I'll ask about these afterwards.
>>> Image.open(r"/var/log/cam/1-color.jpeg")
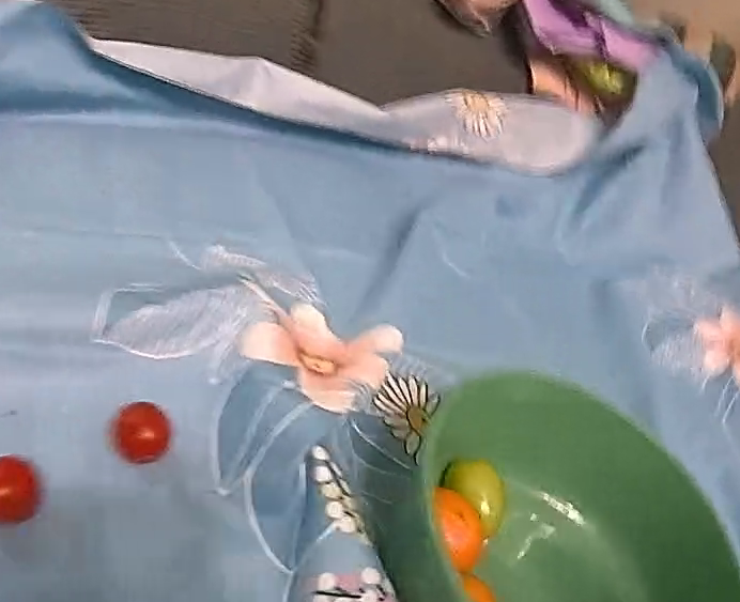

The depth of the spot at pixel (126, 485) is 27 cm.
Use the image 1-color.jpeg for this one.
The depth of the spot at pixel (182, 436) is 31 cm.
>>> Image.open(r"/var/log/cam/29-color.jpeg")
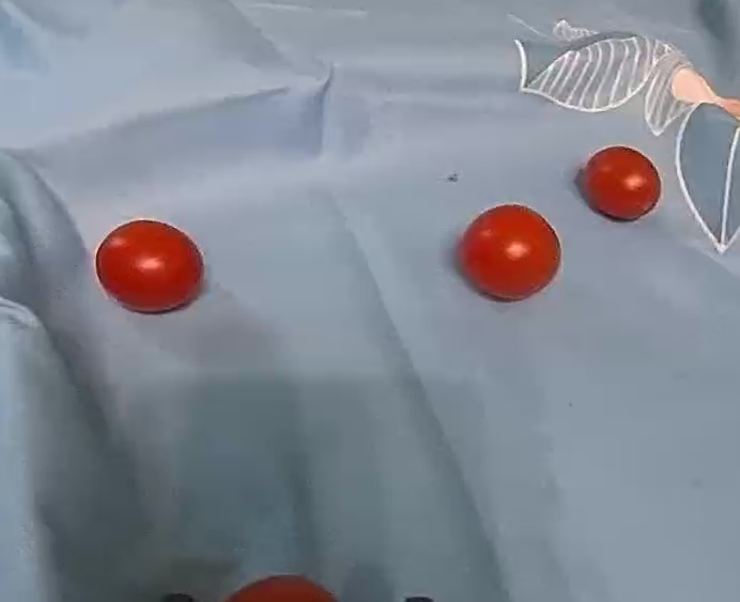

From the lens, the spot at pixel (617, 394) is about 18 cm away.
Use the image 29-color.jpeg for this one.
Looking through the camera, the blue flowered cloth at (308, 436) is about 16 cm away.
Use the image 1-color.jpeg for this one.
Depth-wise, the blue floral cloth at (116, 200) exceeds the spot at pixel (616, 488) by 6 cm.
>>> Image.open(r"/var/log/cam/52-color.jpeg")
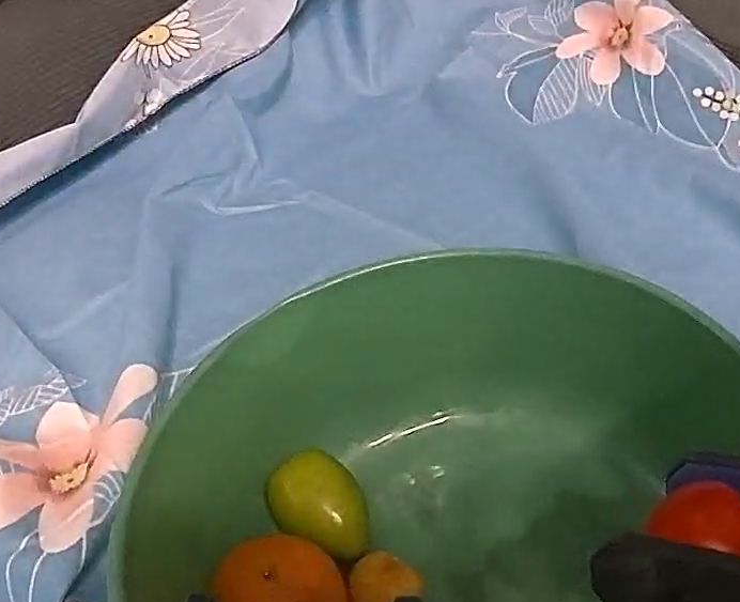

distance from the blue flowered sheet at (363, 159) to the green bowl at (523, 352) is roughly 27 cm
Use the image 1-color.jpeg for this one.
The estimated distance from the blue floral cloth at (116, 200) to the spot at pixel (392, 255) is 21 cm.
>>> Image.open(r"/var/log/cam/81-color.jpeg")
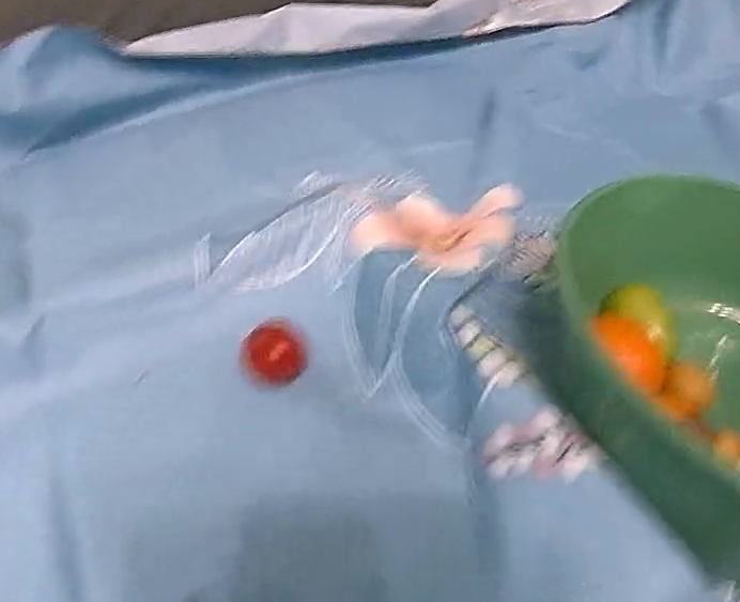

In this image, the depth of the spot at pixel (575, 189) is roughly 44 cm.
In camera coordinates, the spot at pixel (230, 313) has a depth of 32 cm.
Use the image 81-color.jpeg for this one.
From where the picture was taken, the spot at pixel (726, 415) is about 28 cm away.
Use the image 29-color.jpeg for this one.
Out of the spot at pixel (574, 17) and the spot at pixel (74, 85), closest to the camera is the spot at pixel (74, 85).
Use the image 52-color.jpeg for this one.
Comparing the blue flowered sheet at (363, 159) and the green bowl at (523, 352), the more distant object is the blue flowered sheet.
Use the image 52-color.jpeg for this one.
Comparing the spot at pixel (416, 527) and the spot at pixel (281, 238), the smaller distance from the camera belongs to the spot at pixel (416, 527).
